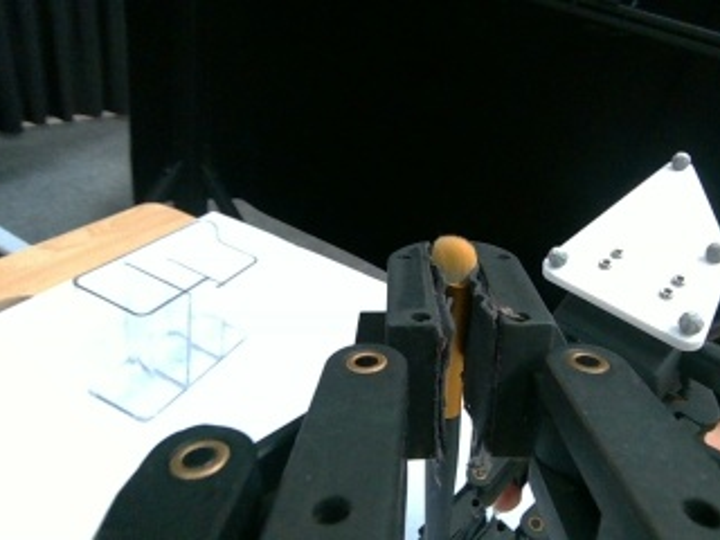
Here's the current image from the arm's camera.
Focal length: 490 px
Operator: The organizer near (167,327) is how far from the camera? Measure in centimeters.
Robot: 35.0 centimeters
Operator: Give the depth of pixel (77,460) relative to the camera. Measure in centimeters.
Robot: 34.1 centimeters
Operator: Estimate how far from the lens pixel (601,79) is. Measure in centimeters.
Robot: 96.6 centimeters
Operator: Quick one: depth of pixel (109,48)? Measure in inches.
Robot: 95.0 inches
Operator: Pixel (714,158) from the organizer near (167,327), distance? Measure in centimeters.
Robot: 106.7 centimeters
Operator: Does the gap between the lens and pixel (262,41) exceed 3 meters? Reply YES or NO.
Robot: NO
